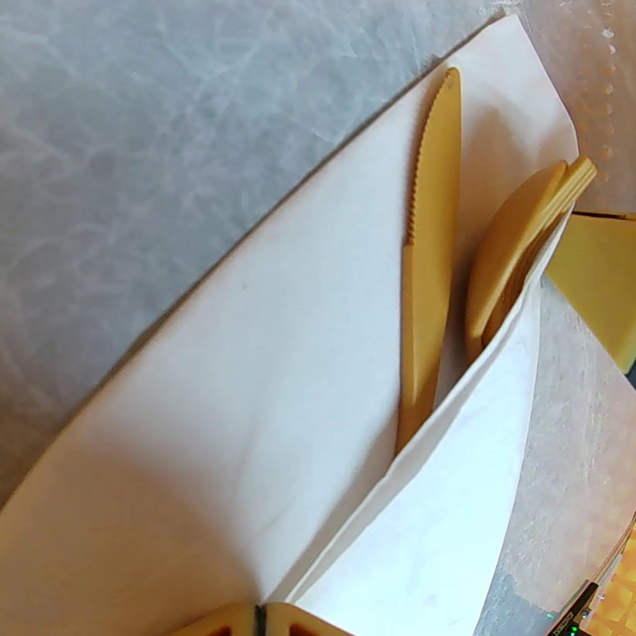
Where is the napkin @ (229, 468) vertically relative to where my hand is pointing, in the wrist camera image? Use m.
Up 0.032 metres
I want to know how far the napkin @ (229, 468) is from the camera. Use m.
0.078 metres
